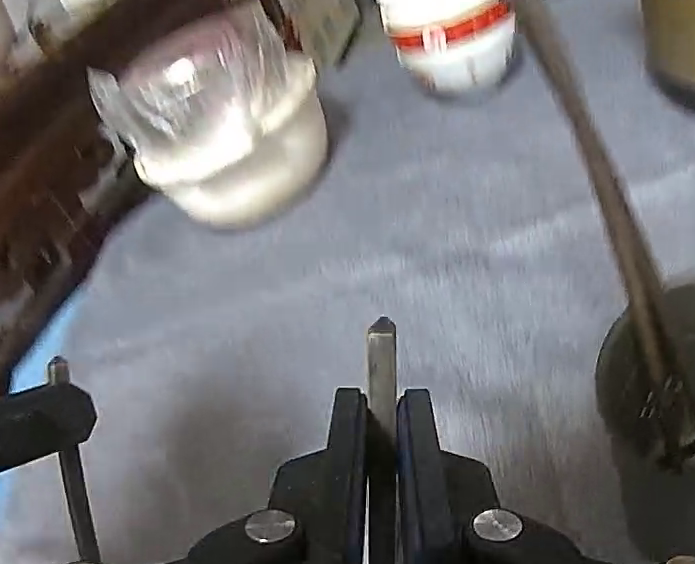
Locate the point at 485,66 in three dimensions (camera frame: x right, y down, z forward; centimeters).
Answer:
(11.7, -18.3, 49.1)

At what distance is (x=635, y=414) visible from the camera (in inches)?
7.10

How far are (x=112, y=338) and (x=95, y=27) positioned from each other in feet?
1.331

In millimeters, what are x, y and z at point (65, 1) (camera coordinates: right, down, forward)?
(-881, -847, 1609)

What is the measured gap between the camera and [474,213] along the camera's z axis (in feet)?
1.368

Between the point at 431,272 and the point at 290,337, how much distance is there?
10.3 centimetres

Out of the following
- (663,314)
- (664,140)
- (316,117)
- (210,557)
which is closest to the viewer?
(210,557)

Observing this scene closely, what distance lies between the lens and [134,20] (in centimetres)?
72.6

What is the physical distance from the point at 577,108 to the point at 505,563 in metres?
0.145

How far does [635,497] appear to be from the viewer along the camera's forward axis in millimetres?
177

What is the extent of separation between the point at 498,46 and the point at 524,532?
0.476 m

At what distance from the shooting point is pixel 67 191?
2.045 ft

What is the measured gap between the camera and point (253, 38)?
1.544ft

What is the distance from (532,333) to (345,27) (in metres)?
2.368

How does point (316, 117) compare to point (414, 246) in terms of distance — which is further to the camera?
point (316, 117)

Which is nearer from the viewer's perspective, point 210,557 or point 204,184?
point 210,557

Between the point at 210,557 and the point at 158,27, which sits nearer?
the point at 210,557

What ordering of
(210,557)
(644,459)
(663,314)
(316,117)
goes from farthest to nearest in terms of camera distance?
(316,117) → (663,314) → (644,459) → (210,557)

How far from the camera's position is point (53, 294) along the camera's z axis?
0.596 metres

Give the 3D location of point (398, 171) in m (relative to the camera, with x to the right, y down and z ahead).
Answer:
(0.041, -0.090, 0.494)

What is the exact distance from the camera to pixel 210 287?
49.0 cm

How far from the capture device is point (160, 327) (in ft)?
1.574

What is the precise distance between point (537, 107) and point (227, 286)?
292 millimetres
